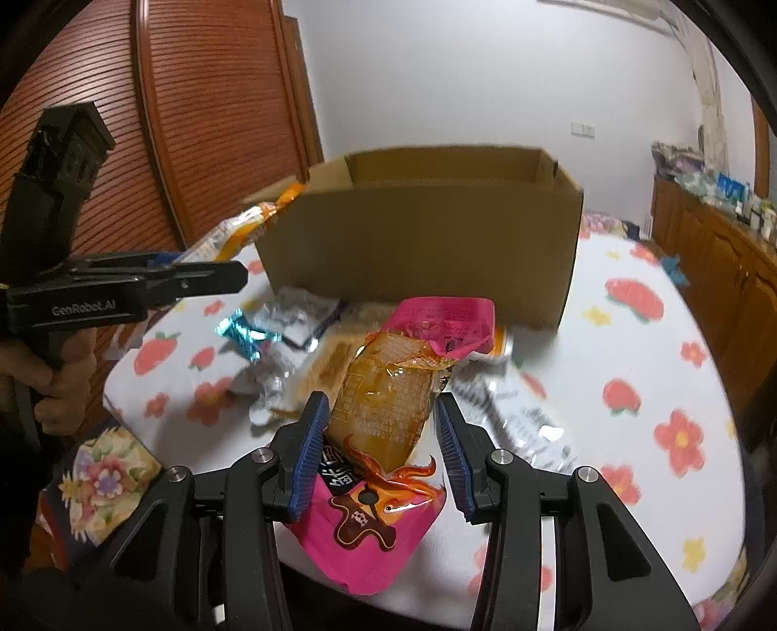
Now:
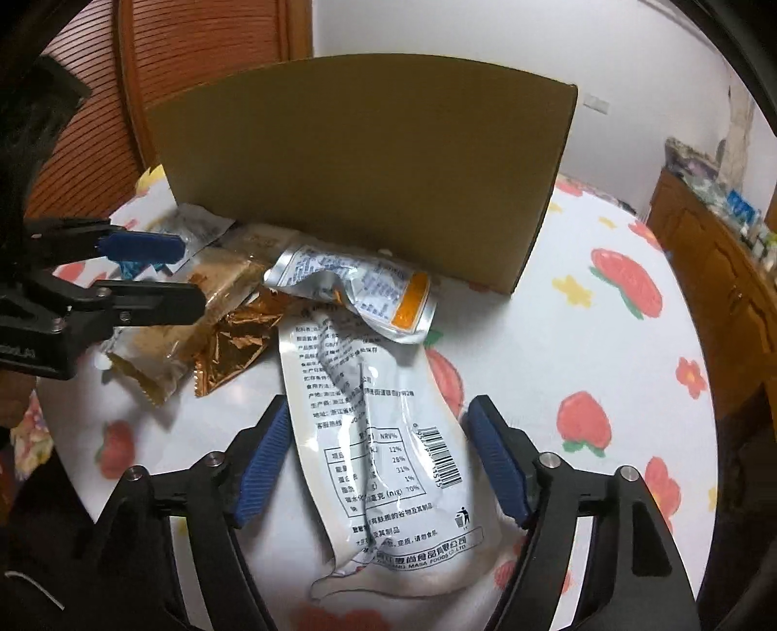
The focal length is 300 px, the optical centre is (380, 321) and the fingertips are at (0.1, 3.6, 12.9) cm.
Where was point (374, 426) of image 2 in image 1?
[503, 417]
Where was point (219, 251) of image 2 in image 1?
[347, 325]
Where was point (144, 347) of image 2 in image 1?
[302, 398]
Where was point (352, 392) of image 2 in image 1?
[483, 402]
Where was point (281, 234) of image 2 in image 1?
[389, 308]
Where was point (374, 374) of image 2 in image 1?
[493, 388]
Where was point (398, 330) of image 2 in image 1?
[494, 357]
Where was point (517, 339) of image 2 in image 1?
[568, 355]
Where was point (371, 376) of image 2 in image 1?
[492, 389]
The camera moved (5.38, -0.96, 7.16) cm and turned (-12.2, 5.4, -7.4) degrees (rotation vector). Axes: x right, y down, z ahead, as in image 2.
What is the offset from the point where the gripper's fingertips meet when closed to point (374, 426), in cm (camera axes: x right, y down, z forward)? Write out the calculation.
Same point in image 1: (503, 417)
Lens distortion: too large to triangulate
Estimated depth ~ 9.9 cm
Right of the camera = (x - centre x) * depth / focal length = (374 - 380) * 9.9 / 300 = -0.2 cm
Down from the camera = (y - centre y) * depth / focal length = (426 - 321) * 9.9 / 300 = 3.5 cm
Offset = (right, down, depth) - fingertips = (-0.2, 3.5, 9.9) - (0.1, 3.6, 12.9) = (-0.3, -0.1, -3.0) cm
Between the fingers? maybe
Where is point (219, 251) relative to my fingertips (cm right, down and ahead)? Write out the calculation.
Same point in image 1: (347, 325)
Lens distortion: too large to triangulate
Estimated depth ~ 16.3 cm
Right of the camera ~ -10.0 cm
Down from the camera ~ -4.3 cm
Offset = (right, down, depth) - fingertips = (-10.0, -4.3, 16.3) - (0.1, 3.6, 12.9) = (-10.1, -7.9, 3.4) cm
Between the fingers? no
